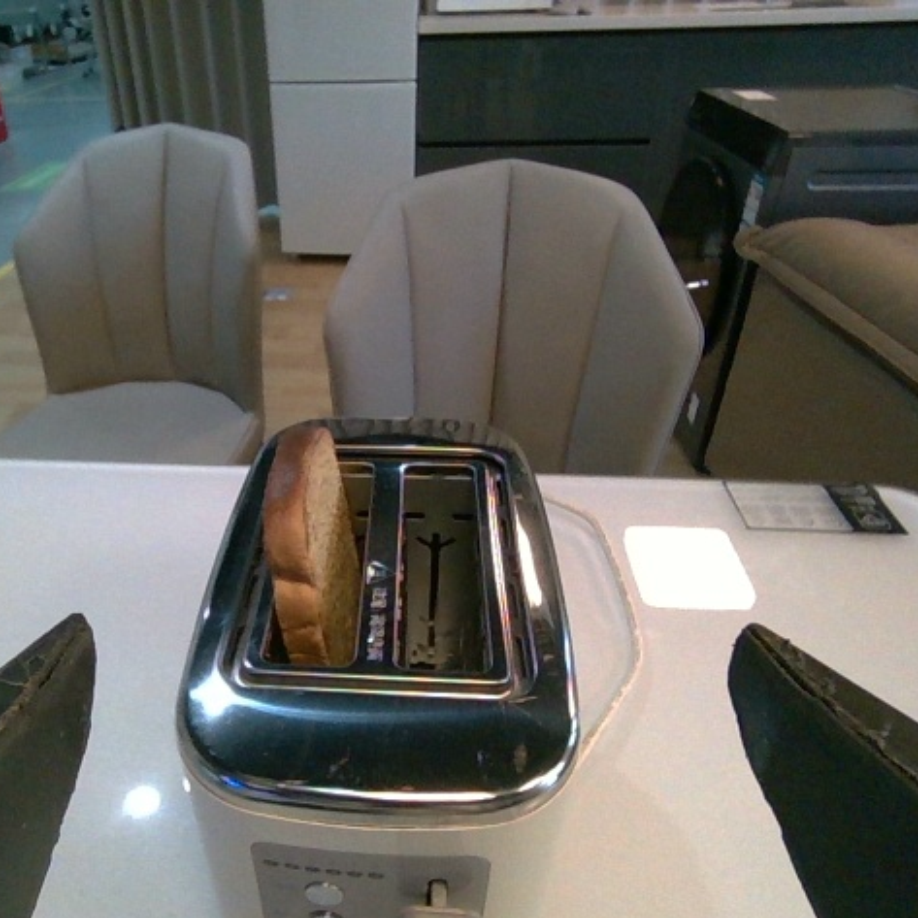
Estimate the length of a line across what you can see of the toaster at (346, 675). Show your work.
True size: about 15.1 cm
Edges: (183, 675), (573, 675)
Size in pixels = 573 - 183 = 390 px
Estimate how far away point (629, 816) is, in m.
0.448
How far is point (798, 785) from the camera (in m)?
0.086
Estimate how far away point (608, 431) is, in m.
1.098
